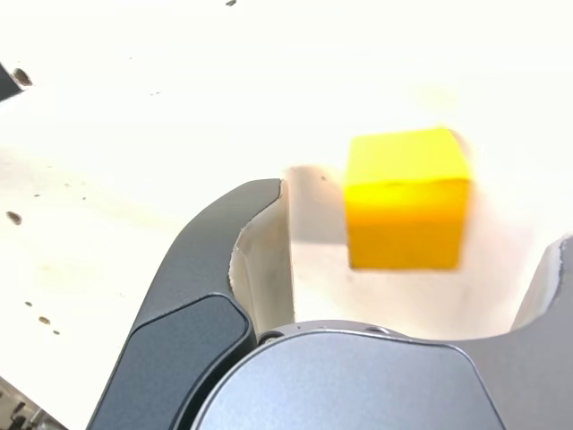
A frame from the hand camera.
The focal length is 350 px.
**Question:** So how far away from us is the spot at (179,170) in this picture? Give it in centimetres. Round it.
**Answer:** around 18 cm

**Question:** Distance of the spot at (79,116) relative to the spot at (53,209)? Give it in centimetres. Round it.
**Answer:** around 8 cm

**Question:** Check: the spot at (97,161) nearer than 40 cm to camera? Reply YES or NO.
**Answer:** YES

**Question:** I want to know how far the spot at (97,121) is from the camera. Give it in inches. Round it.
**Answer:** around 7 in

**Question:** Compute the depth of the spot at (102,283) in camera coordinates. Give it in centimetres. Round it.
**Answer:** around 25 cm

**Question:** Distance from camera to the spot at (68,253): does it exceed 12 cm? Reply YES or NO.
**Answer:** YES

